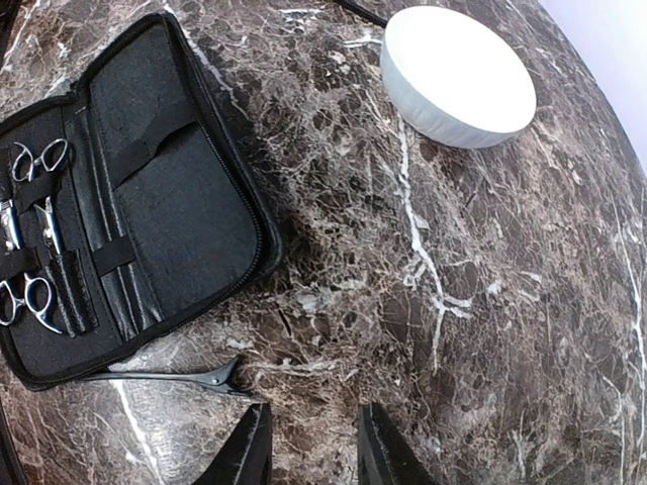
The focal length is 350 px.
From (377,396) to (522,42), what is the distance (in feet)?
1.345

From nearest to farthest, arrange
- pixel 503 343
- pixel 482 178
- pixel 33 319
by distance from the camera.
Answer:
pixel 33 319 → pixel 503 343 → pixel 482 178

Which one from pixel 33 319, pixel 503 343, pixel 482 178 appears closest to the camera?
pixel 33 319

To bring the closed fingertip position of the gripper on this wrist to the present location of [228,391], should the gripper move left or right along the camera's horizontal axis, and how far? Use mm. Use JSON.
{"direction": "left", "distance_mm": 49}

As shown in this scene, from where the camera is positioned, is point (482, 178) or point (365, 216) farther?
point (482, 178)

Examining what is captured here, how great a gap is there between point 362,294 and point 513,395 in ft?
0.468

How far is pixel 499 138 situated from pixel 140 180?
0.234 metres

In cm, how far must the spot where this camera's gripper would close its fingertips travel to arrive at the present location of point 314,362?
11.2

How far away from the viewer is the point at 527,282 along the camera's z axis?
23.5 cm

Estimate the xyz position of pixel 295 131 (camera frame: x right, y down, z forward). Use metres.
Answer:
(-0.013, -0.080, 0.241)

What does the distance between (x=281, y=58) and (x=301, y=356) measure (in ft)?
0.751

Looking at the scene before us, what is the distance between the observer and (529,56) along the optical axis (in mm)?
309

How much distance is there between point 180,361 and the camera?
19.3 centimetres

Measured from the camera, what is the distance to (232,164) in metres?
0.180

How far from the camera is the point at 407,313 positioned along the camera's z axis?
8.58 inches

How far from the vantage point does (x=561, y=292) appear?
238 mm

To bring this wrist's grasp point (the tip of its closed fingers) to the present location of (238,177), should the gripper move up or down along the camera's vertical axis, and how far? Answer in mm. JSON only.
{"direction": "up", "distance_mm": 87}

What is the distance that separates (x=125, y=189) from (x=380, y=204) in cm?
17.2

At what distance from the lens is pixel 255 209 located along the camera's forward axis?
0.177 m

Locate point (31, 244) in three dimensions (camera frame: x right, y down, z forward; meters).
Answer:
(-0.199, 0.000, 0.188)

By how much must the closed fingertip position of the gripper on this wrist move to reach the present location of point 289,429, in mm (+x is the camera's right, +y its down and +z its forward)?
(-15, 62, 97)

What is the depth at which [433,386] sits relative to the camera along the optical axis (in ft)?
0.681

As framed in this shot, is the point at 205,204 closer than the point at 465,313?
Yes

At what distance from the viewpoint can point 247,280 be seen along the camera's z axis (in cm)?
17.3

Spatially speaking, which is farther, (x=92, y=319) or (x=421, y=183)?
(x=421, y=183)

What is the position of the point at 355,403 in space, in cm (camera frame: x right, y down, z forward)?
(2.6, 10.0, 20.0)
